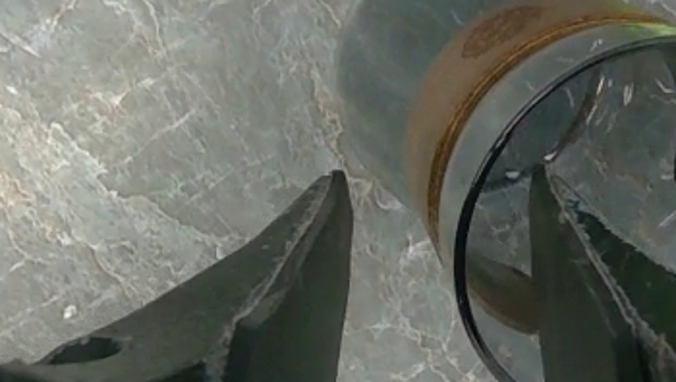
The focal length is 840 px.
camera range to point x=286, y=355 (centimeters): 9.2
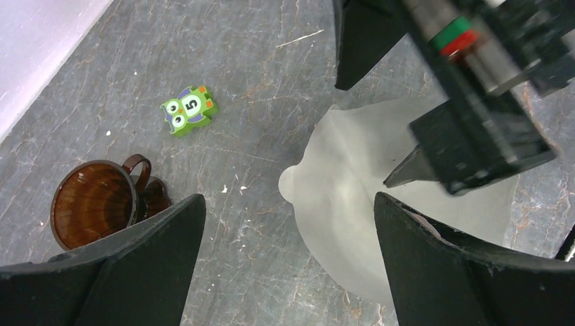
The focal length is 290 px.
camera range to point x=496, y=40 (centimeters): 6.7
